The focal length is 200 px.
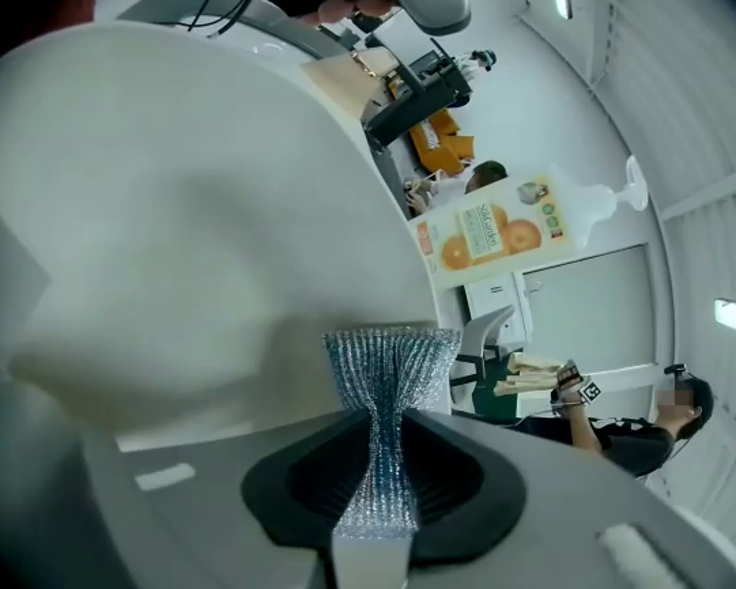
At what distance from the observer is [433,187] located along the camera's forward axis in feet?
4.627

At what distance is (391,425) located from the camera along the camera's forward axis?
0.095m

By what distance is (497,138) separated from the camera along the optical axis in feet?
6.851

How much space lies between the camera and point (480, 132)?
220.6 cm

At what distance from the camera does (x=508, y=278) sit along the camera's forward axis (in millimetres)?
1962

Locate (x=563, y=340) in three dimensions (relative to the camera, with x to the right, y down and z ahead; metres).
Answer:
(2.526, 0.566, 1.951)

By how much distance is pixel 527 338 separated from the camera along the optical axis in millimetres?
1861

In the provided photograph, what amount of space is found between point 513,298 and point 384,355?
7.921 ft

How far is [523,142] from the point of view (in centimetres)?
188.9

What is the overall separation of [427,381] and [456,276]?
0.470 feet

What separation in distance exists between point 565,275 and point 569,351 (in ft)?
3.311

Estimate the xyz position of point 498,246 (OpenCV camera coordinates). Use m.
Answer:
(0.126, -0.048, 0.175)

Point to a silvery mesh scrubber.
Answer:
[391,370]

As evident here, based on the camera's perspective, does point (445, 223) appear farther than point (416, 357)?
Yes

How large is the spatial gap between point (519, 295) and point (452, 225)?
89.76 inches

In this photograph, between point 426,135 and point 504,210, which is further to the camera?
point 426,135

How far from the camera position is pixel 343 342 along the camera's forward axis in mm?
106

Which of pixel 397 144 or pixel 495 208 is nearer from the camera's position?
pixel 495 208
